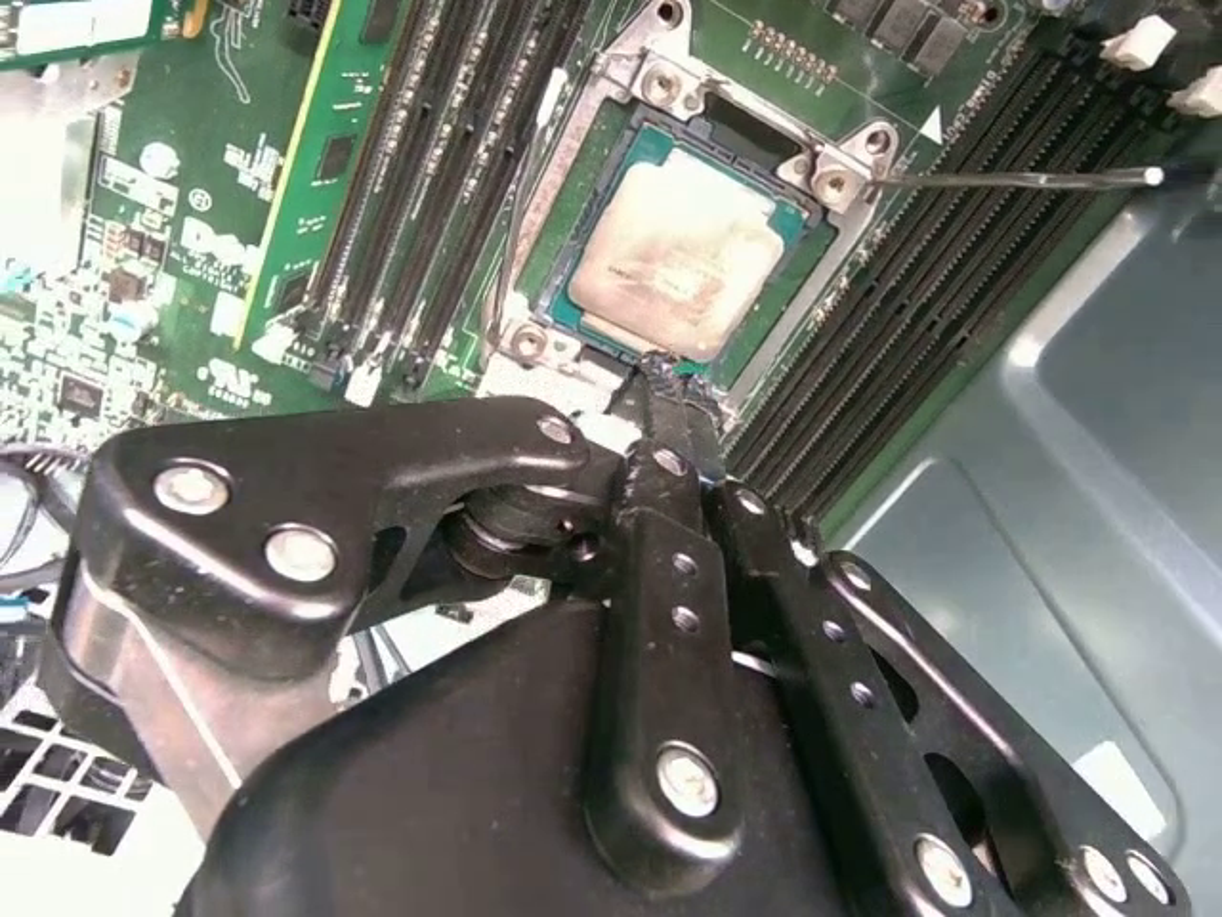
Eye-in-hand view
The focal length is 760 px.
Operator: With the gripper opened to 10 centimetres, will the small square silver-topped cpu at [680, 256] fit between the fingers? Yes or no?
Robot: yes
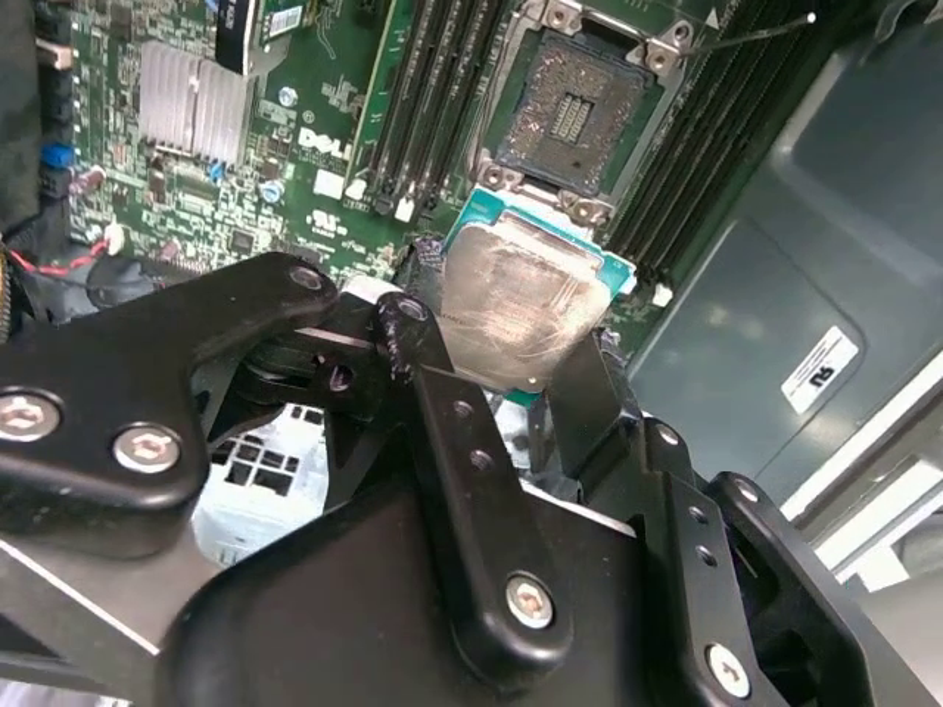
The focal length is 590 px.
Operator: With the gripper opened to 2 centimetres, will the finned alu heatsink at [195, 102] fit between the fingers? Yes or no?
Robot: no
